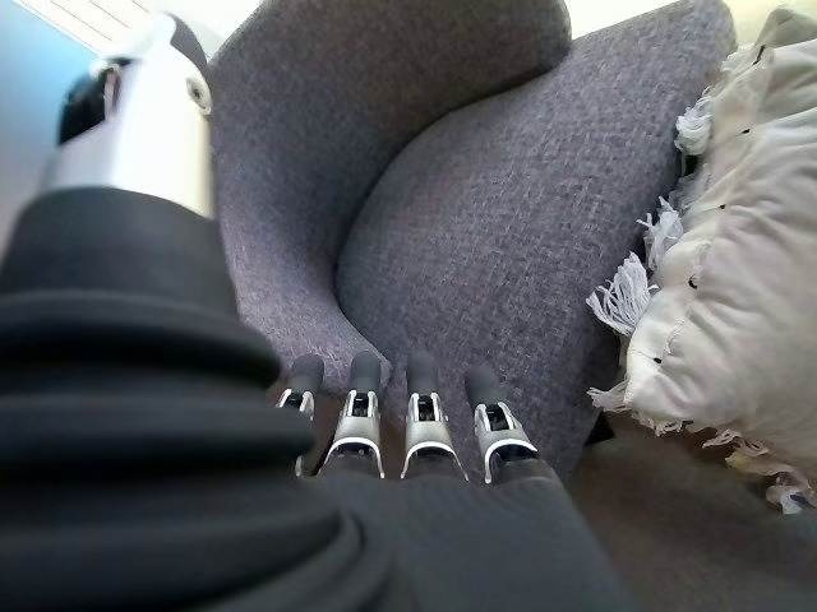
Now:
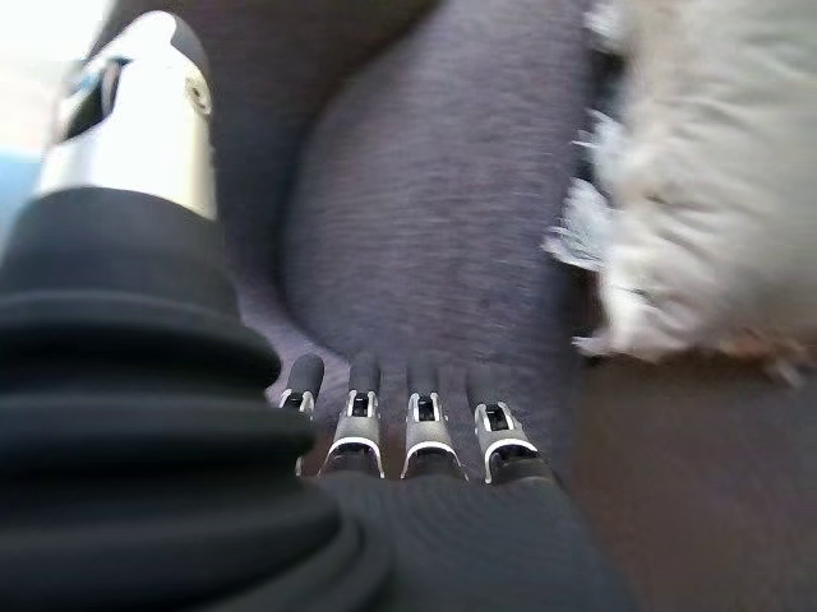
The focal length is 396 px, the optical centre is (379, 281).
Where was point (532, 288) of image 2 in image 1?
[565, 332]
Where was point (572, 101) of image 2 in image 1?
[645, 185]
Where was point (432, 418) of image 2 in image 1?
on the gripper
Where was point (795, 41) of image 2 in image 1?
out of view
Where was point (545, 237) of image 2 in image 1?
[591, 293]
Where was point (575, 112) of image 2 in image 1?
[647, 196]
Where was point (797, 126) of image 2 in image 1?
out of view
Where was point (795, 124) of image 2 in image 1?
out of view
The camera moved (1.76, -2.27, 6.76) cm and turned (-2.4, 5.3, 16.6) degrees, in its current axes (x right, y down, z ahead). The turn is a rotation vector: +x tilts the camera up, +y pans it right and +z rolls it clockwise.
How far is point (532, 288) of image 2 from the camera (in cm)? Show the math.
Match in image 1: (565, 332)
Lens distortion: small
Without the rotation = (565, 332) rotated by (2.4, -5.3, -16.6) degrees = (526, 266)
Disparity in y = 266 - 288 = -22 px
Pixels from centre = 266 - 281 = -15 px
Depth = (focal length * move down - pixels from centre * move ahead) / disparity = (396 * (-2.27) - (-15) * 6.76) / (-22) = (-898.92 - (-101.4)) / (-22) = -797.52 / (-22) = 36.3 cm
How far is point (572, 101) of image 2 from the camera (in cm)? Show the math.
Match in image 1: (645, 185)
Lens distortion: too large to triangulate
Estimated depth: about 38.0 cm
